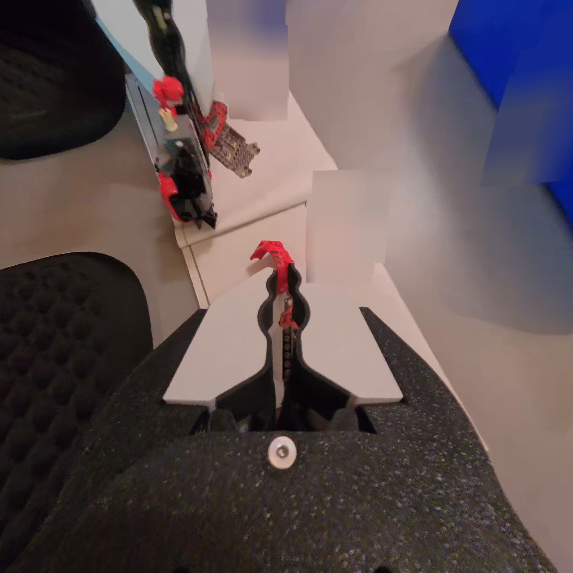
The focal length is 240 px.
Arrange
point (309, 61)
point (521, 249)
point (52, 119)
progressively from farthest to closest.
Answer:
point (309, 61), point (52, 119), point (521, 249)

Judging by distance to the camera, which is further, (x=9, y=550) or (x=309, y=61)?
(x=309, y=61)

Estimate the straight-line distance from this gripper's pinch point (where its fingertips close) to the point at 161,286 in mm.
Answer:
91

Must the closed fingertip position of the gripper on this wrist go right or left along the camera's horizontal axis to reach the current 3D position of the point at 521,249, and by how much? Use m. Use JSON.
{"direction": "right", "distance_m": 0.165}

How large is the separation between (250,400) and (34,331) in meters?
0.159

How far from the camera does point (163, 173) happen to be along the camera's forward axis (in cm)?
12.7

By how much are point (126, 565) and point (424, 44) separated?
0.354 metres

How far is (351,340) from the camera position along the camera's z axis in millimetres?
80

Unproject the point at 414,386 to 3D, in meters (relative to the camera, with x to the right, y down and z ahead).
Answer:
(0.035, 0.027, 0.066)

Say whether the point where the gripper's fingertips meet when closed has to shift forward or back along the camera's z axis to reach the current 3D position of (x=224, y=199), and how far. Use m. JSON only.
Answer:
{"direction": "forward", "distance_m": 0.039}

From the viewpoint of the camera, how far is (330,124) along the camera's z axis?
0.657 feet

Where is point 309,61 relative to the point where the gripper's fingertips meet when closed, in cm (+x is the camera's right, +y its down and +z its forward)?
(2.2, -19.6, 7.5)

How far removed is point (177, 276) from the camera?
171 millimetres

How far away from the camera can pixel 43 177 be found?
0.196 meters

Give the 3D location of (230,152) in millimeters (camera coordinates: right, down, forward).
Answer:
(-45, -108, 194)

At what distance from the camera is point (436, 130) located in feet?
0.641

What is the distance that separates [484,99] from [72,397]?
364 millimetres

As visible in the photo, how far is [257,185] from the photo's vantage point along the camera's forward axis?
18.4 centimetres

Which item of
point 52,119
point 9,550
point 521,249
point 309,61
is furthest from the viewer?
point 309,61

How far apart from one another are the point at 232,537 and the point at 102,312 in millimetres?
151

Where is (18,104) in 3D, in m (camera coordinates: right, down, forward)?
(-0.213, -0.146, 0.192)

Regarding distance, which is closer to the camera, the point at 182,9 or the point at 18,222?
the point at 182,9

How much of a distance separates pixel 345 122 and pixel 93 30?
235 mm

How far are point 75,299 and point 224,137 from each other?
6.34 inches

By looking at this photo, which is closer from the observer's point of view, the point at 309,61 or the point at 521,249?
the point at 521,249

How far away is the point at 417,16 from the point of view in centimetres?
22.8

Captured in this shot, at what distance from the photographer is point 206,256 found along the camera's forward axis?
17.2cm
